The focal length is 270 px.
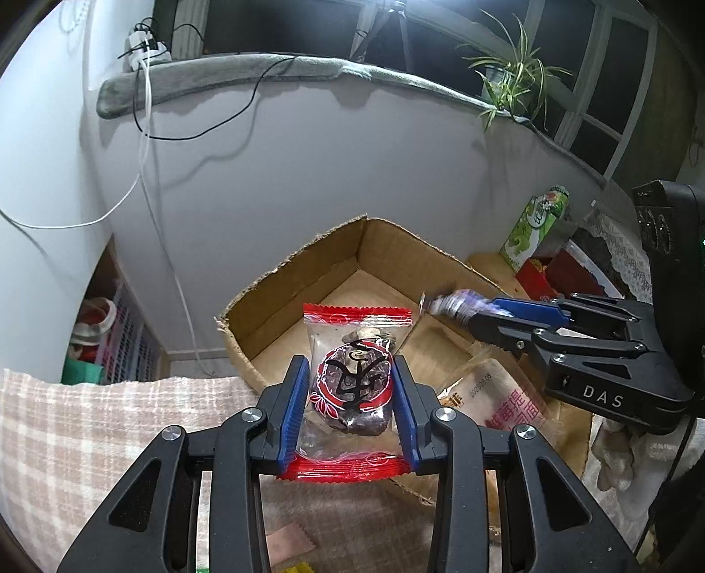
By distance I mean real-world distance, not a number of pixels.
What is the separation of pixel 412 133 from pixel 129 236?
2.068ft

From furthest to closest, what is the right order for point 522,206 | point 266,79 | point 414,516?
point 522,206 → point 266,79 → point 414,516

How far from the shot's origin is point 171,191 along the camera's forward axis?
41.4 cm

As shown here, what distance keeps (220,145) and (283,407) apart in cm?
46.8

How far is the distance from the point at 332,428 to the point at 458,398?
9.8 cm

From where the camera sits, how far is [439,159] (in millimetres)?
529

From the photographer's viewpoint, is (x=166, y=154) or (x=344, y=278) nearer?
(x=344, y=278)

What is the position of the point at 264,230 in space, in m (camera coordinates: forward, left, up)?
(0.546, 0.183, 0.119)

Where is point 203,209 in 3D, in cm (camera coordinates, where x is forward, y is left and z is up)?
(46.7, 29.3, 15.3)

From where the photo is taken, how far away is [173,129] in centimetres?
33.3

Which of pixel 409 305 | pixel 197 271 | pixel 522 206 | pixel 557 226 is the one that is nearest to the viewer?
pixel 409 305

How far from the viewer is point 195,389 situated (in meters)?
0.16

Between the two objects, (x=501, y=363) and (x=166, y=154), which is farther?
(x=166, y=154)

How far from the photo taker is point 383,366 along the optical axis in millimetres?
108

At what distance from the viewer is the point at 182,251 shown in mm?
513

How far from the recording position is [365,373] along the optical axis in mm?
105

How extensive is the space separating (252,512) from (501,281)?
0.86m

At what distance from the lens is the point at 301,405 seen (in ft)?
0.31

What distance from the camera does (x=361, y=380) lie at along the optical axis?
10.3 cm

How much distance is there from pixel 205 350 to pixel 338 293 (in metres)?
0.74

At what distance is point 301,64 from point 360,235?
12.79 inches

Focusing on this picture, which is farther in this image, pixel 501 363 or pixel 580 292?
pixel 580 292

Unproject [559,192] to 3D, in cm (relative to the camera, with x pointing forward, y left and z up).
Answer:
(63.5, -64.6, 29.5)
